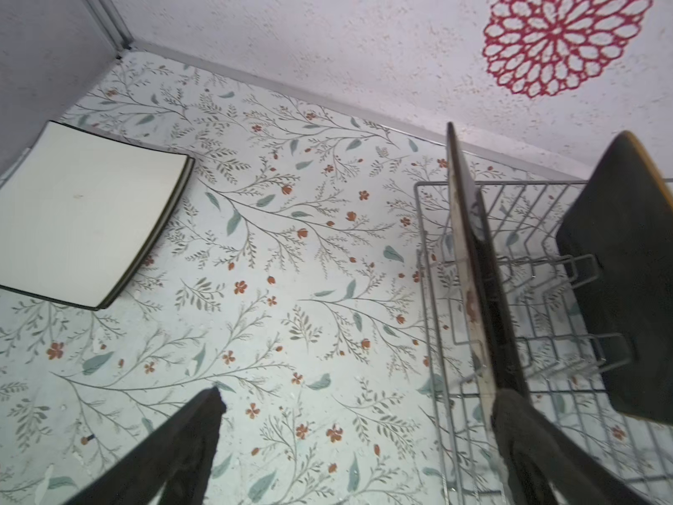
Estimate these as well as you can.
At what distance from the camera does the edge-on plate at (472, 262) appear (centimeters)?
About 15.0 cm.
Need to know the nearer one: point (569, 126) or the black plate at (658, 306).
The black plate at (658, 306).
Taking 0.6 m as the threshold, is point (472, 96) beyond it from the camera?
No.
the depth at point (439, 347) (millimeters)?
About 244 mm.
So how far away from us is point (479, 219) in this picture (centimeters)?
About 16.3 cm.
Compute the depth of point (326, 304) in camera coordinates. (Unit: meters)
About 0.367 m.
